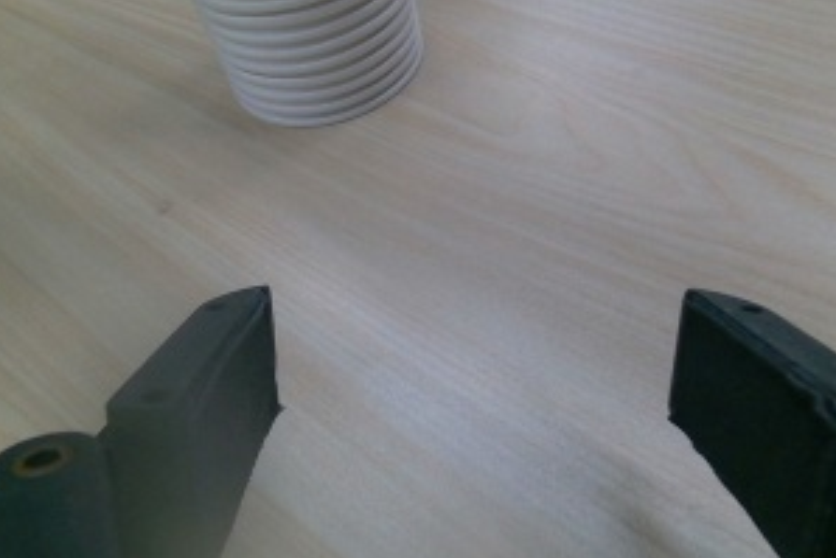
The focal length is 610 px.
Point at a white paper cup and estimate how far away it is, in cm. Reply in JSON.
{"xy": [307, 15], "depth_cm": 17.6}
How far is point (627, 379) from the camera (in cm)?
14.1
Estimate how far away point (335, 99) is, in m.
0.200
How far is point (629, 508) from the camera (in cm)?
12.5
